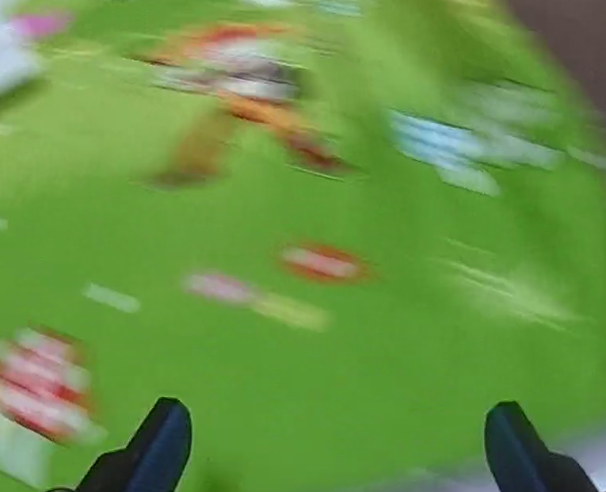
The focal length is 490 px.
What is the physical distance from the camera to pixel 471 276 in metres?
0.225

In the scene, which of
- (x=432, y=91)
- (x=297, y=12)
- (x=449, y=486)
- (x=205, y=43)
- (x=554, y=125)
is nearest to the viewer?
(x=449, y=486)

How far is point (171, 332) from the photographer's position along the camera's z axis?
8.45 inches

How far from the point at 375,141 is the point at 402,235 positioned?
0.075 m

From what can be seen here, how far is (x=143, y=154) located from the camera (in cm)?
30.5

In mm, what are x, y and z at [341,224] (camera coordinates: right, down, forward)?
(20, -11, 259)

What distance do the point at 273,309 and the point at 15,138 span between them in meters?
0.268

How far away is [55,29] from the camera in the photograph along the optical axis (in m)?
0.482

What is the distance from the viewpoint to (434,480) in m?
0.166

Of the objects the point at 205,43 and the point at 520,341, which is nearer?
the point at 520,341

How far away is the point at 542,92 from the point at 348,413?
20.9cm

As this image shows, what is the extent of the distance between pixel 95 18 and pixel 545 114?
48.5cm

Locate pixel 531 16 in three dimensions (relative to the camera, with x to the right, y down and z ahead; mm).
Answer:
(301, -318, 556)

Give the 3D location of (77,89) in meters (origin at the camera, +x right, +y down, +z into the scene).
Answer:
(-0.197, -0.137, 0.377)

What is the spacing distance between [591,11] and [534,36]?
0.098 m

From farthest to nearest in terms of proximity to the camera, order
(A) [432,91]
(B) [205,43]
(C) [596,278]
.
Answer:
1. (B) [205,43]
2. (A) [432,91]
3. (C) [596,278]

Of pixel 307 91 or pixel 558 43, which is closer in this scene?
pixel 307 91

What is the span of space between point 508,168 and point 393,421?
165 mm

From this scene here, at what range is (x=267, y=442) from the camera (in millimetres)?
178

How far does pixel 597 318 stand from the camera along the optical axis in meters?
0.206

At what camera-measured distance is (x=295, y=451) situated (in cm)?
17.5

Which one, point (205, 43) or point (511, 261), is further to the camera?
point (205, 43)

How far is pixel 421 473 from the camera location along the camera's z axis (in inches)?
6.56
